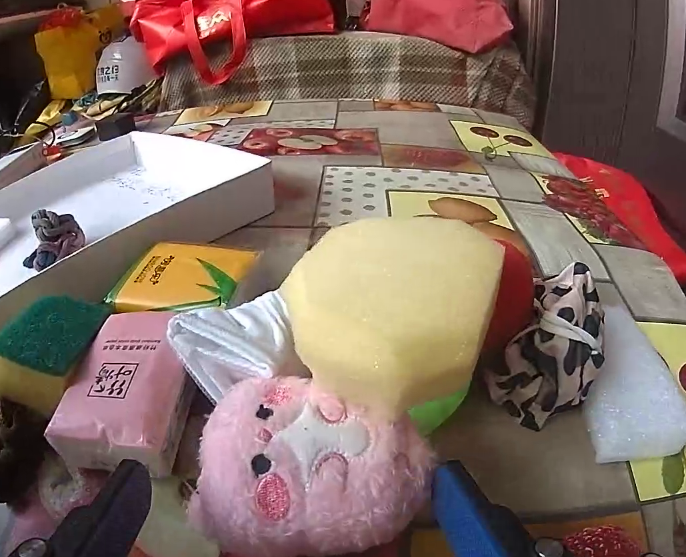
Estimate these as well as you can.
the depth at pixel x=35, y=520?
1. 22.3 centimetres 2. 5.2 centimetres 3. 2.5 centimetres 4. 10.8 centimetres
4. 10.8 centimetres
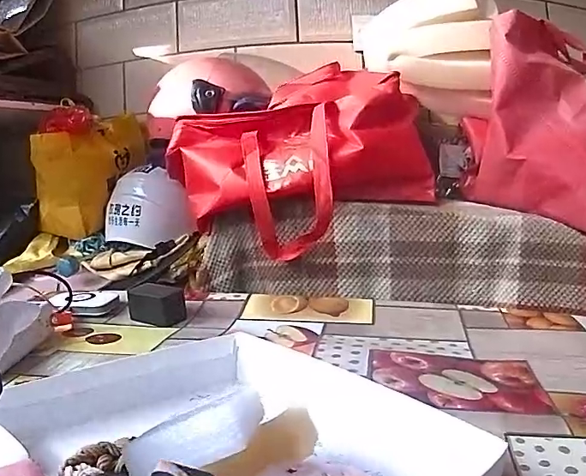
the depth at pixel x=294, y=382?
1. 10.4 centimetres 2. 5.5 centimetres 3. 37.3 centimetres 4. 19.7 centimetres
3. 37.3 centimetres
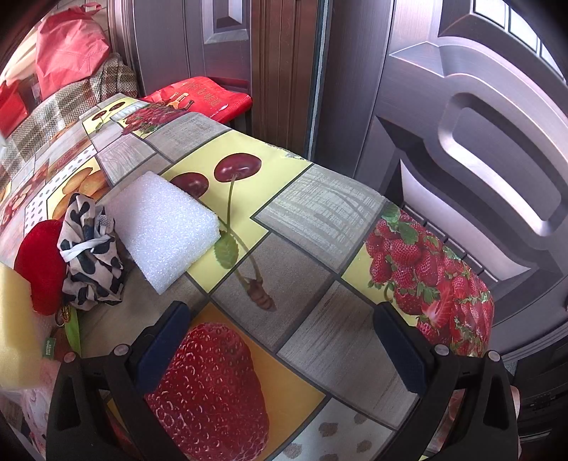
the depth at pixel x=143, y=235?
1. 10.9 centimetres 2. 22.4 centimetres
1. 10.9 centimetres
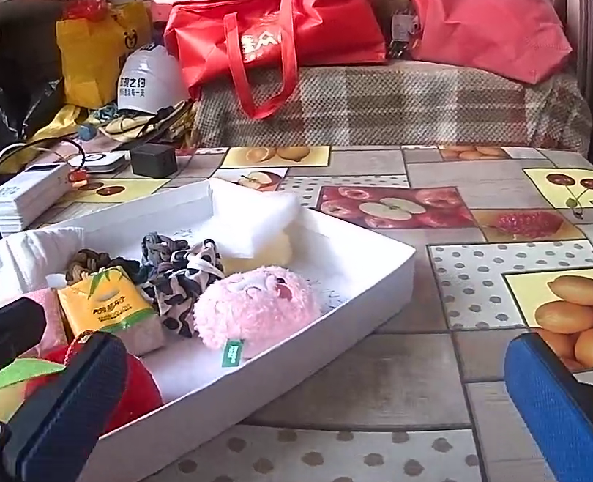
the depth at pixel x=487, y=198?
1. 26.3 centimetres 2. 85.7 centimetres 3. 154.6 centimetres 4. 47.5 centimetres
4. 47.5 centimetres
